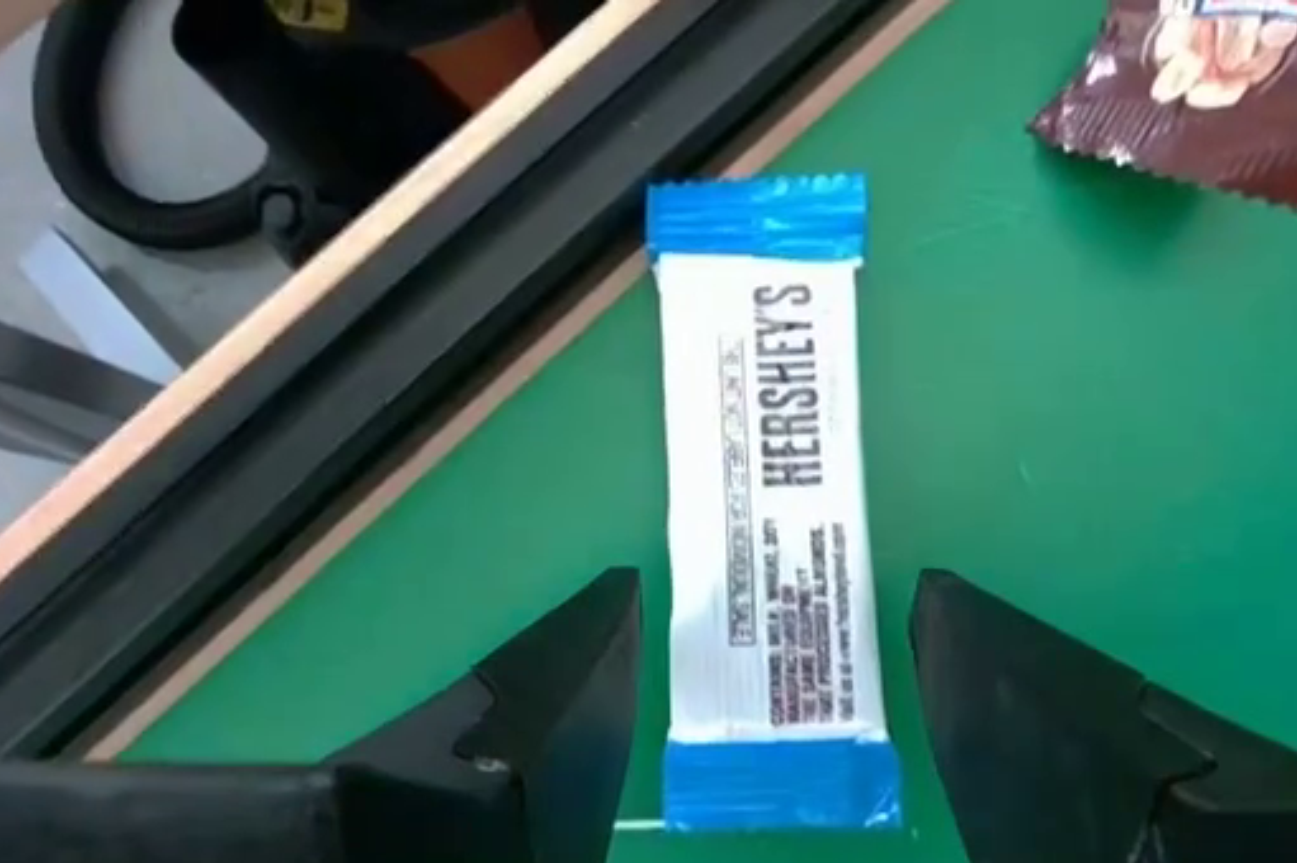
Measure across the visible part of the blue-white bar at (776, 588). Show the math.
True size ≈ 9.4 cm
Edge pixels: (765, 178), (783, 827)
Size in pixels = √((783 - 765)² + (827 - 178)²) = 649 px
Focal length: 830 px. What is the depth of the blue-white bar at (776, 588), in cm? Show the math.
Depth = focal length · true size / size in pixels = 830 · 9.4 / 649 = 12.0 cm
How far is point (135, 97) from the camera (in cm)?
101.3
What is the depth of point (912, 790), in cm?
11.9
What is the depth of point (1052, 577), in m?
0.123
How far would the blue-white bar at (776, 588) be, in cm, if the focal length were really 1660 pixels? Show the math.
Depth = focal length · true size / size in pixels = 1660 · 9.4 / 649 = 24.0 cm
